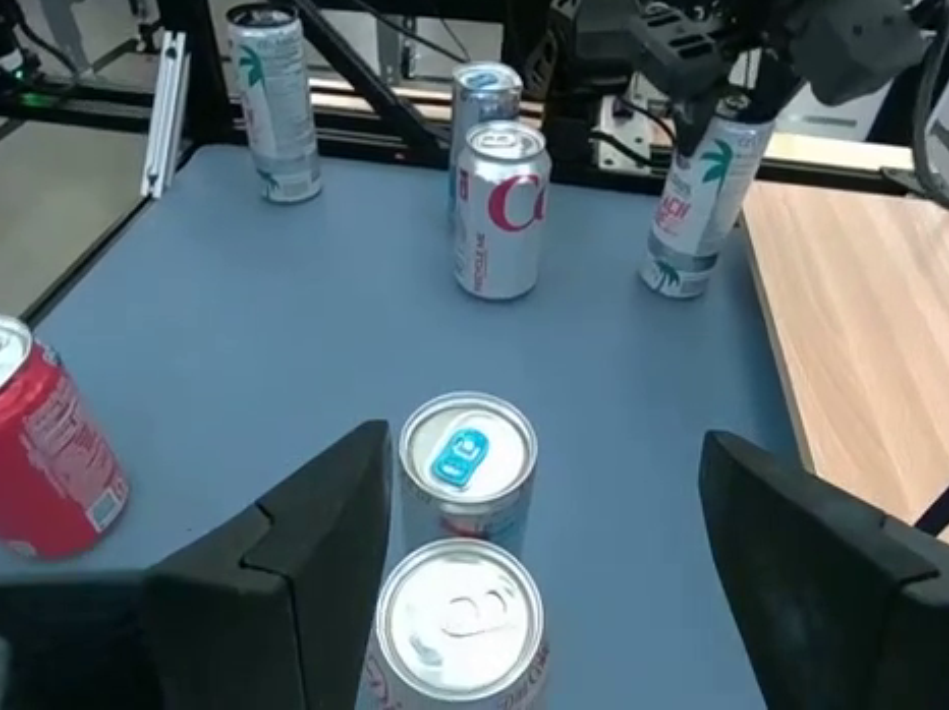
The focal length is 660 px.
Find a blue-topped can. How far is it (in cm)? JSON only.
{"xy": [469, 444], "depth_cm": 25.0}
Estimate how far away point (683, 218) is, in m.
0.484
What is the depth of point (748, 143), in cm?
43.0
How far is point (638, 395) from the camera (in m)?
0.454
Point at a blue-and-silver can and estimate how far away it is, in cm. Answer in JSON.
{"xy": [487, 80], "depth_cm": 49.7}
